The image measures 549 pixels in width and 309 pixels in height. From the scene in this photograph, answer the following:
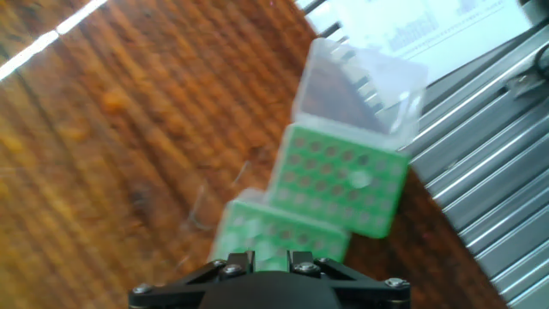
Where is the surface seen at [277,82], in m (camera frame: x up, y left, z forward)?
(0.083, 0.000, 0.471)

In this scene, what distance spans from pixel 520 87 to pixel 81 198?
0.550 metres

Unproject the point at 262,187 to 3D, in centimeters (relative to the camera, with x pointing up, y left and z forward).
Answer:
(-4.5, 1.7, 47.5)

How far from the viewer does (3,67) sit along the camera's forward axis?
472 millimetres

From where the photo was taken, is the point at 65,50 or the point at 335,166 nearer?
the point at 335,166

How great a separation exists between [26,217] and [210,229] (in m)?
0.226

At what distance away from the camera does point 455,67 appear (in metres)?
0.469

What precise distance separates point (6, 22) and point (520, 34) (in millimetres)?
622

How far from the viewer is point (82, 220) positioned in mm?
475

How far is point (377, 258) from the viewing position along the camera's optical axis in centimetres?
47.5

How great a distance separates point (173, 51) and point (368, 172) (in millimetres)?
280

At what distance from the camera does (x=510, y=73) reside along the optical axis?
470mm

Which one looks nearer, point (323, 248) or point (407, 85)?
point (323, 248)

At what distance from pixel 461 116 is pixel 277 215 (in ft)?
0.919

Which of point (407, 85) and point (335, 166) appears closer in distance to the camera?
point (335, 166)

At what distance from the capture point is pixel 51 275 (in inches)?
18.79

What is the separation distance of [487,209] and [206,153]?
351mm

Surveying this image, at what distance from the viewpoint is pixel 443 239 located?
475mm

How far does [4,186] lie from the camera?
475mm

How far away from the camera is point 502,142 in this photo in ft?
1.553

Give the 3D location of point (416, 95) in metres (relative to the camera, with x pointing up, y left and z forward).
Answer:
(0.066, -0.168, 0.468)
